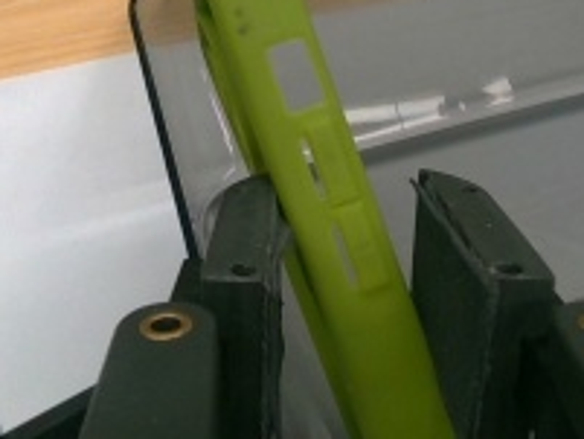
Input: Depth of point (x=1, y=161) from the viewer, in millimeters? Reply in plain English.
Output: In camera coordinates, point (x=1, y=161) has a depth of 237 millimeters.
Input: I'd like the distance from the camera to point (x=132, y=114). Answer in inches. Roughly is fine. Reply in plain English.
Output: The estimated depth of point (x=132, y=114) from the camera is 10 inches.
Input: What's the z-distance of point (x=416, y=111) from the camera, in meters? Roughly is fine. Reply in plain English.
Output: Measured from the camera, point (x=416, y=111) is 0.25 meters away.
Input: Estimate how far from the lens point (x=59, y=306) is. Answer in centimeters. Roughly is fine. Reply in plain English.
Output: Point (x=59, y=306) sits 21 centimeters from the camera.
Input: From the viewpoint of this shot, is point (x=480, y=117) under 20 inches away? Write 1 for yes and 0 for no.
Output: 1
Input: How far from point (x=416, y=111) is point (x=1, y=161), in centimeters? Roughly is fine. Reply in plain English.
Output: From point (x=1, y=161) to point (x=416, y=111) it is 16 centimeters.
